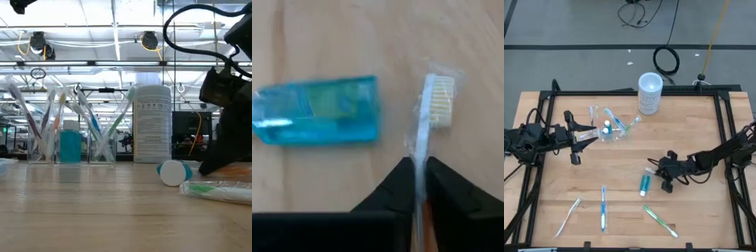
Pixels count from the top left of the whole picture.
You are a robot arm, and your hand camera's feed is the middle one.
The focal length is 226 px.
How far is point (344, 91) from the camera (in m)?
0.104
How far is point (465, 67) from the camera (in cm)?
11.7
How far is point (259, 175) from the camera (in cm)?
11.2
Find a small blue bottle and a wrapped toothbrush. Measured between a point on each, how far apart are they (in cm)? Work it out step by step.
Small blue bottle: at (304, 110), depth ≈ 10.4 cm
Wrapped toothbrush: at (432, 105), depth ≈ 10.9 cm
Gap in the image plane ≈ 5.9 cm
Depth gap = 10.9 - 10.4 = 0.5 cm
Total distance = √(gap in the image plane² + depth gap²) = √(5.9² + 0.5²) = 5.9 cm
